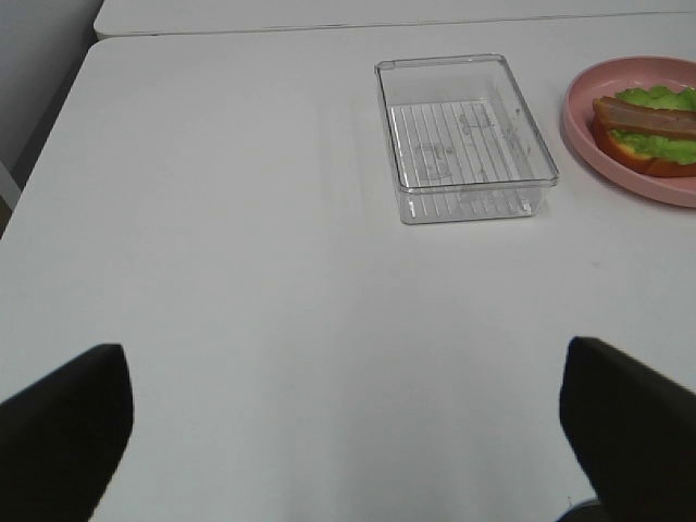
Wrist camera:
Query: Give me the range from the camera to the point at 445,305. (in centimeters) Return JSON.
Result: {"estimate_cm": 42}
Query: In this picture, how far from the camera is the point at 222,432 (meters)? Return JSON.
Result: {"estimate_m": 0.35}
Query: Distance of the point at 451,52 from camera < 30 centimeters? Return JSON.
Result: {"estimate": false}
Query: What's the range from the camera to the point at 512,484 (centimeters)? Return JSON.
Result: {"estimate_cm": 33}
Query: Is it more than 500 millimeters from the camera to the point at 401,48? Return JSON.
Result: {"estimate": true}
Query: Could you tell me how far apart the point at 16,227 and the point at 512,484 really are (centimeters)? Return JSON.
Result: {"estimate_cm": 44}
